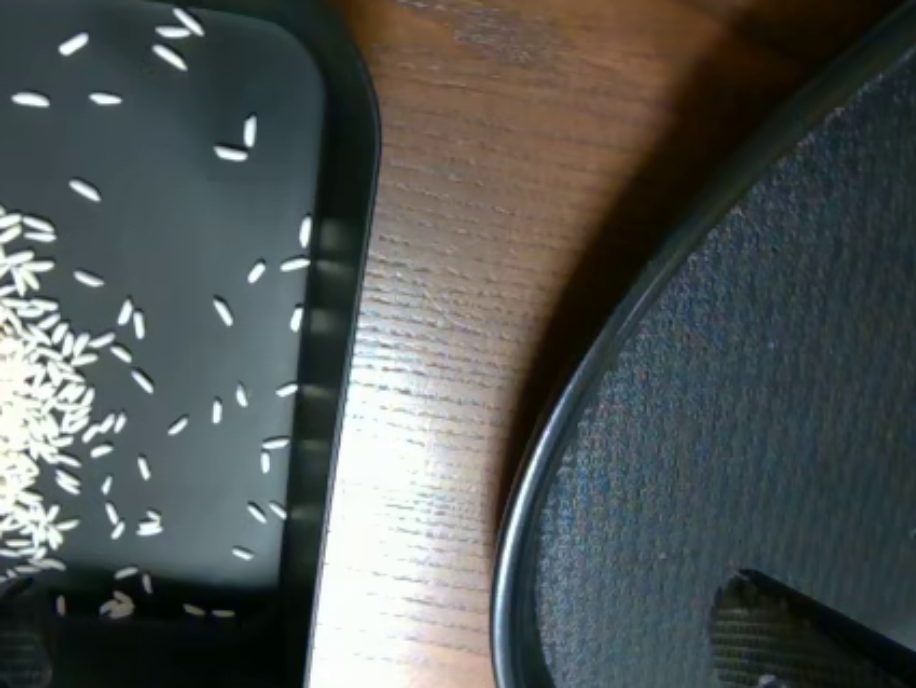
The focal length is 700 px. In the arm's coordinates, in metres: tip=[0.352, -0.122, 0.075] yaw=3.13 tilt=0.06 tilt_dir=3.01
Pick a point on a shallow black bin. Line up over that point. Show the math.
Shallow black bin: at (171, 678)
Going straight down, the gripper lands at: (360, 347)
Gap right in the picture ≈ -0.055 m
Gap up in the picture ≈ -0.094 m
Picture right, in the arm's axes = (cos(yaw), sin(yaw)) = (cos(3.13), sin(3.13)) = (-1.000, 0.012)
Picture up, in the arm's axes = (-sin(yaw), cos(yaw)) = (-0.012, -1.000)
Move = gap right * picture right + gap up * picture up = -0.055 * (-1.000, 0.012) + (-0.094) * (-0.012, -1.000) = (0.056, 0.093) m
Target = tip + move = (0.352, -0.122) + (0.056, 0.093) = (0.408, -0.029) m
Distance to move = sqrt(0.056^2 + 0.093^2) = 0.109 m
Already lined up (within 0.02 m)? 0.109 >= 0.02, so no
